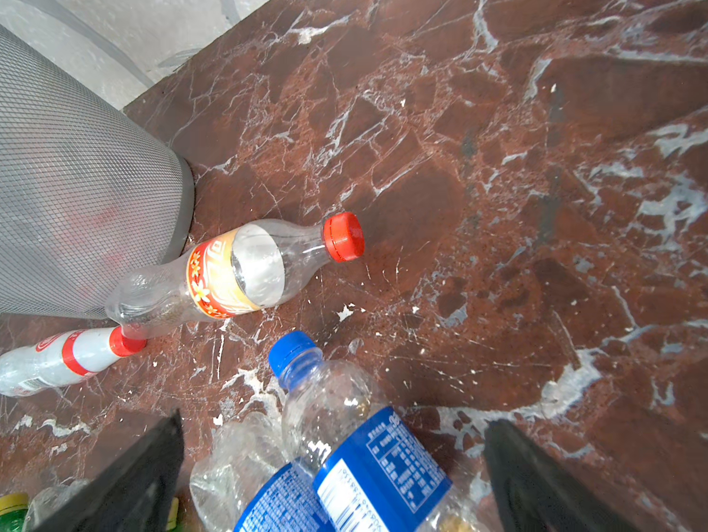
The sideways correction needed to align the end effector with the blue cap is 0.8in to the left.
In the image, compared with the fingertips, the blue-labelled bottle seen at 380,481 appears lower.
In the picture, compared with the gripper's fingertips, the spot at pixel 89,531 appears lower.
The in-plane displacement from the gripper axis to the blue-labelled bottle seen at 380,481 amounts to 0.9in to the right and 2.3in down.
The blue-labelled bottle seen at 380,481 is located 2.6in from the end effector's fingertips.
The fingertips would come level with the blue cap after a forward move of 3.7in.
